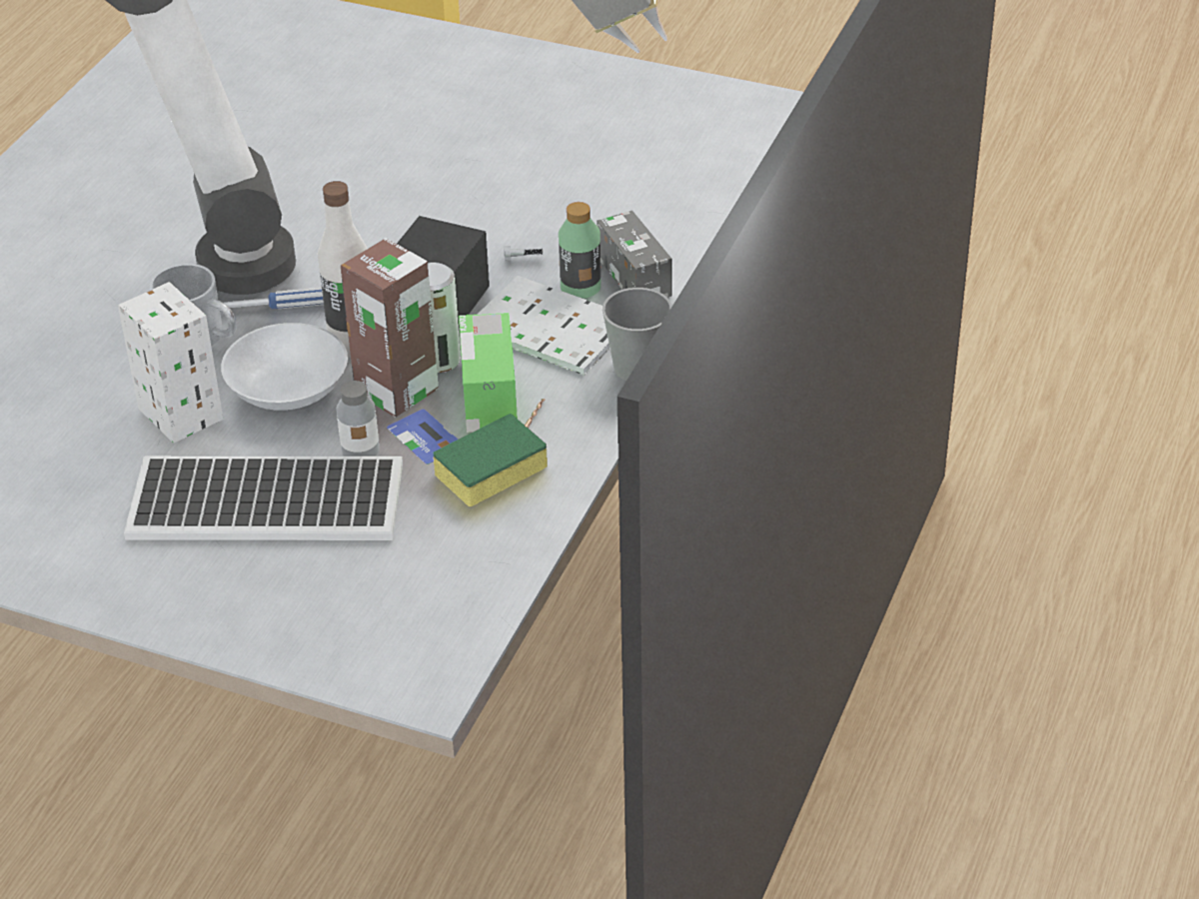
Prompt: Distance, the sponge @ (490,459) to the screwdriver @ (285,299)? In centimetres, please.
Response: 43 centimetres

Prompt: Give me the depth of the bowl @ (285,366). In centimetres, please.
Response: 281 centimetres

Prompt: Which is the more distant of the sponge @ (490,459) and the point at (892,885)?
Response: the point at (892,885)

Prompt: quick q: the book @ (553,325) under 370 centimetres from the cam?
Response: yes

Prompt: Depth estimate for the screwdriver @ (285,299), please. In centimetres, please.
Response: 288 centimetres

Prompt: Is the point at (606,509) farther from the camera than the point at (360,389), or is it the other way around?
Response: the point at (606,509)

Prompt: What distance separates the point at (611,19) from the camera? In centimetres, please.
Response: 287 centimetres

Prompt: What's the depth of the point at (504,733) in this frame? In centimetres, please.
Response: 323 centimetres

